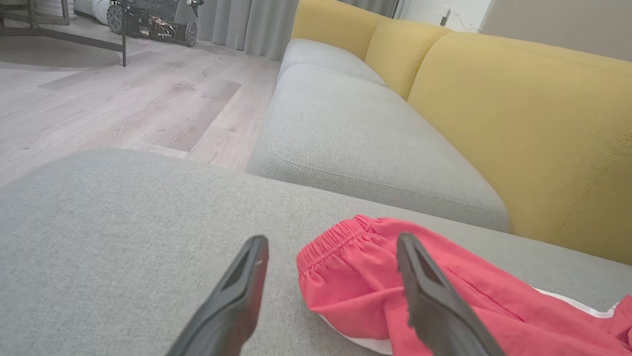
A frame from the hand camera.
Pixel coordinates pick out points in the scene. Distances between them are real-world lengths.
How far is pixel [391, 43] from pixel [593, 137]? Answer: About 1.667 m.
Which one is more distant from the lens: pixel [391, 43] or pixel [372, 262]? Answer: It's pixel [391, 43].
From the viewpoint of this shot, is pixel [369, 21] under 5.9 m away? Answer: yes
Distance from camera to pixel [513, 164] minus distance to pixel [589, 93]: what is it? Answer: It's 0.131 m farther away.
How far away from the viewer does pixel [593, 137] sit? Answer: 0.593 m or so.
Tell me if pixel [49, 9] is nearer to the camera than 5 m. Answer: yes
